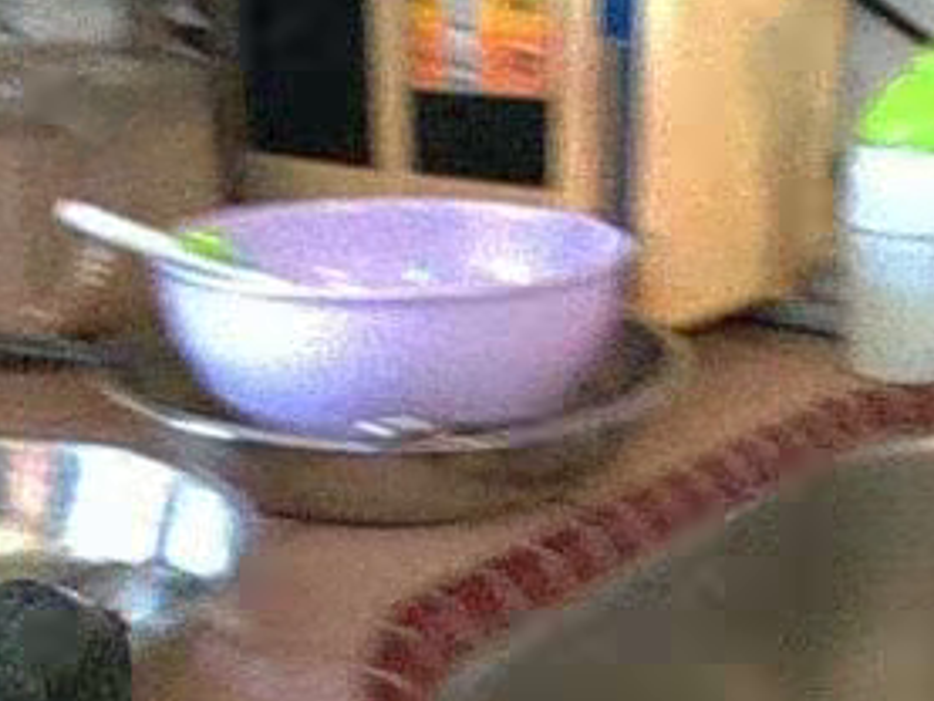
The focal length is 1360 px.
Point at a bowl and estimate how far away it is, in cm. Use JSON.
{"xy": [423, 311], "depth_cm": 34.3}
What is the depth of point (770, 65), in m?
0.475
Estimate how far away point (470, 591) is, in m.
0.333
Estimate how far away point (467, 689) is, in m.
0.315
